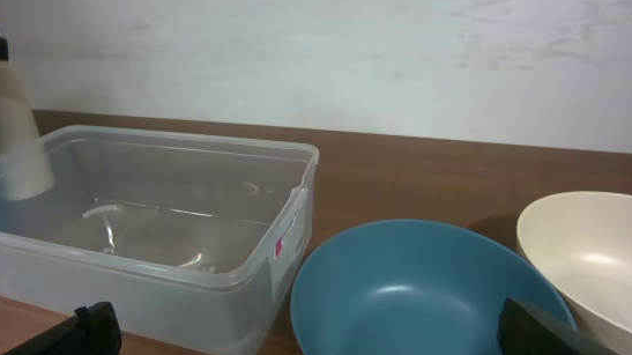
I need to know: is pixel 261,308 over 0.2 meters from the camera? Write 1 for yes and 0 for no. 1
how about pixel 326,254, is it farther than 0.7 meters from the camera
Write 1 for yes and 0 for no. 0
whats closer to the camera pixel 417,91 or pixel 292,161 pixel 292,161
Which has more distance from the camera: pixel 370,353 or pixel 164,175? pixel 164,175
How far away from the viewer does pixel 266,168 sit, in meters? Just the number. 0.376
